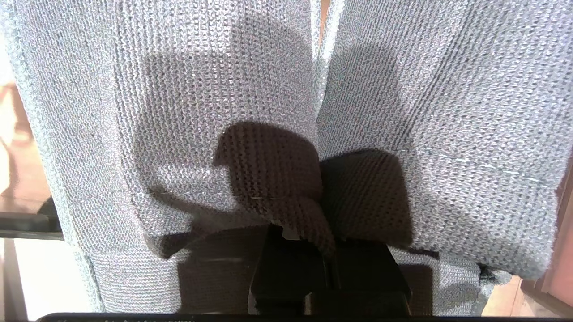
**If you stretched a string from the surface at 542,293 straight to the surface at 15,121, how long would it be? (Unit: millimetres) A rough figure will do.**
About 1011 mm.

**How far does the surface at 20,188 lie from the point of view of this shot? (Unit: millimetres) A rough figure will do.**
About 521 mm.

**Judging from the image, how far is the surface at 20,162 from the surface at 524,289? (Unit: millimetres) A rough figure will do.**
About 977 mm.

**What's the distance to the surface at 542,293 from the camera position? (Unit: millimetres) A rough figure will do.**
About 533 mm.

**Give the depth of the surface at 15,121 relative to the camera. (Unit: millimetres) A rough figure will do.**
About 512 mm.

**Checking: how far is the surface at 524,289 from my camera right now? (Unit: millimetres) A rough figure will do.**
About 556 mm.

